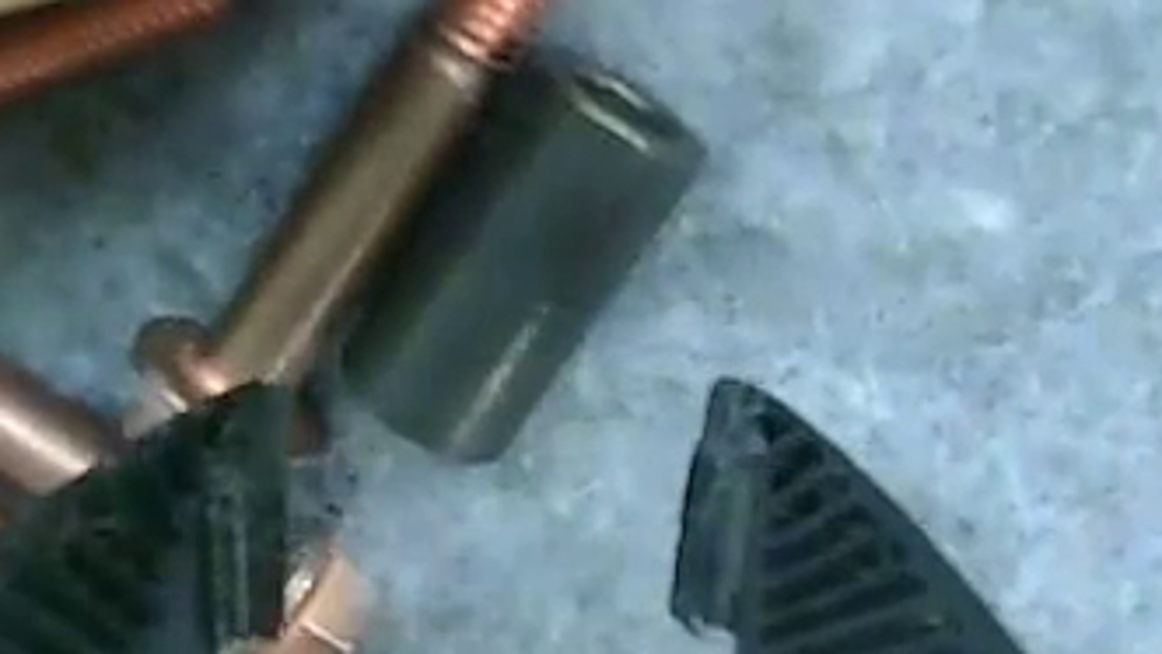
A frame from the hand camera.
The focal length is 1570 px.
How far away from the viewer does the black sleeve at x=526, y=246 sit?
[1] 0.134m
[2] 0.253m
1
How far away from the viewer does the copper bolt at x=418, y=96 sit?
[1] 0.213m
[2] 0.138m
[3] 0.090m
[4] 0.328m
2
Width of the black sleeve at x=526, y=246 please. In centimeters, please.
1.8cm
